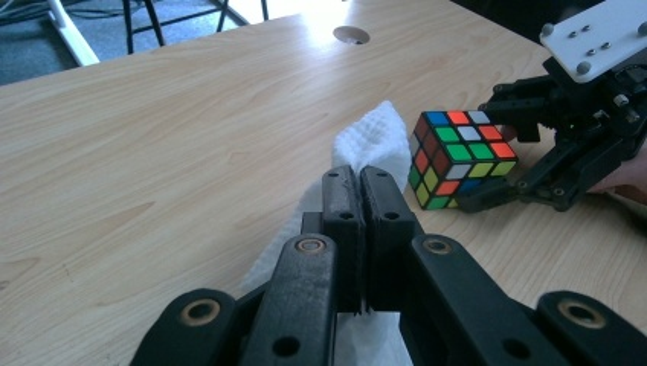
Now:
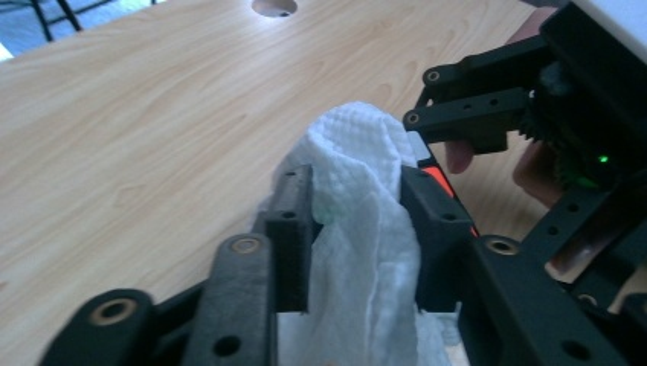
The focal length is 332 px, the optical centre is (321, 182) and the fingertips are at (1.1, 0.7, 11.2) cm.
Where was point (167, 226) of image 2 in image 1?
[267, 183]
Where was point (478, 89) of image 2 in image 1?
[521, 96]
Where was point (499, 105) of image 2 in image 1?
[530, 105]
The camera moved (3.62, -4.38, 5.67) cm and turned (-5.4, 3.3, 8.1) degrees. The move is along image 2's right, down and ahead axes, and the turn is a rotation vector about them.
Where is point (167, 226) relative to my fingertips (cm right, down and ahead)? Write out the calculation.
Match in image 1: (267, 183)
Lens distortion: small
With the camera's turn undone = (267, 183) rotated by (5.4, -3.3, -8.1) degrees = (245, 161)
Shift in x = 245 - 167 = 78 px
Pixels from centre = 245 - 321 = -76 px
Depth = (focal length * move right - pixels from centre * move ahead) / shift = (332 * 3.62 - (-76) * 5.67) / 78 = (1201.84 - (-430.92)) / 78 = 1632.76 / 78 = 20.9 cm
Right of the camera = (x - centre x) * depth / focal length = (167 - 321) * 20.9 / 332 = -9.7 cm
Down from the camera = (y - centre y) * depth / focal length = (226 - 182) * 20.9 / 332 = 2.8 cm
Offset = (right, down, depth) - fingertips = (-9.7, 2.8, 20.9) - (1.1, 0.7, 11.2) = (-10.8, 2.1, 9.7) cm
Between the fingers? no
